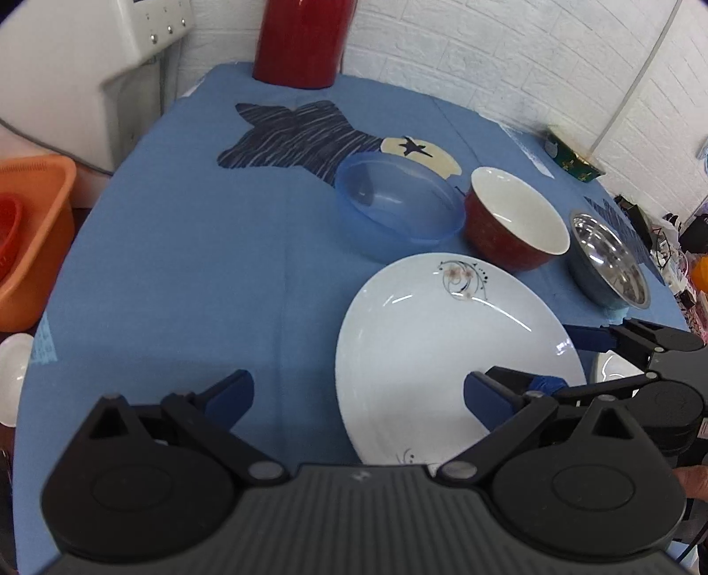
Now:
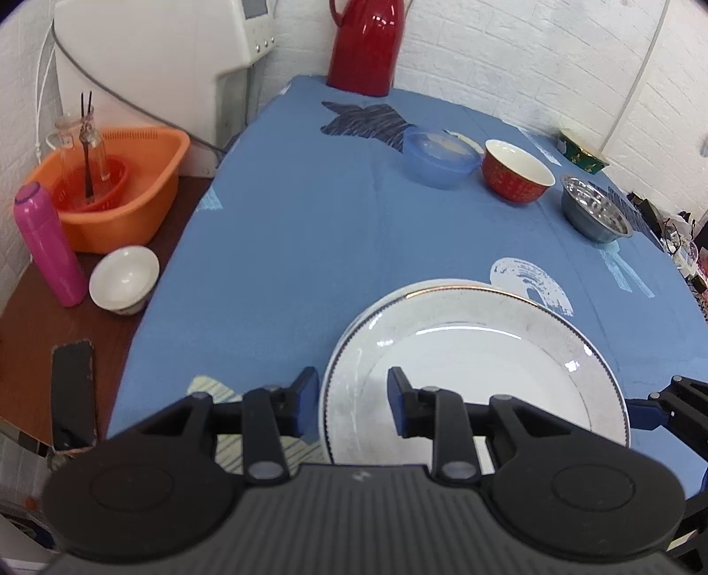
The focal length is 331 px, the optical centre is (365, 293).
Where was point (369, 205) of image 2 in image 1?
[271, 331]
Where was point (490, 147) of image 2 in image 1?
[478, 185]
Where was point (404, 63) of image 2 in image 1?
[357, 42]
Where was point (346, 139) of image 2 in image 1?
[255, 172]
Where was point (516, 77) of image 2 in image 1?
[500, 62]
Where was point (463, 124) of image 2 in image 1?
[431, 124]
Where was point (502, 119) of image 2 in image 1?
[480, 113]
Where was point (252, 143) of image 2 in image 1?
[114, 201]
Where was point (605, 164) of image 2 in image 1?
[601, 172]
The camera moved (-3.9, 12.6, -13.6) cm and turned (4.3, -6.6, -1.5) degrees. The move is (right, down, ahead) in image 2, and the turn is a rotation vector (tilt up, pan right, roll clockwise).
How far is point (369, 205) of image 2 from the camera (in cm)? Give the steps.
Same point in image 1: (271, 331)
Lens distortion: small
Without the rotation = (271, 331) rotated by (-4.3, 6.6, 1.5) degrees = (309, 353)
Shift in y = 353 - 205 = 148 px
Pixels from centre = 353 - 293 = 60 px
Depth = (focal length × move down - pixels from centre × move ahead) / shift = (331 × 12.6 - 60 × (-13.6)) / 148 = (4170.6 - (-816)) / 148 = 4986.6 / 148 = 33.7 cm
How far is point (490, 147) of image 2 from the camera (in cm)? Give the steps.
Same point in image 1: (478, 185)
Lens distortion: too large to triangulate
Depth by eye ≈ 40.3 cm
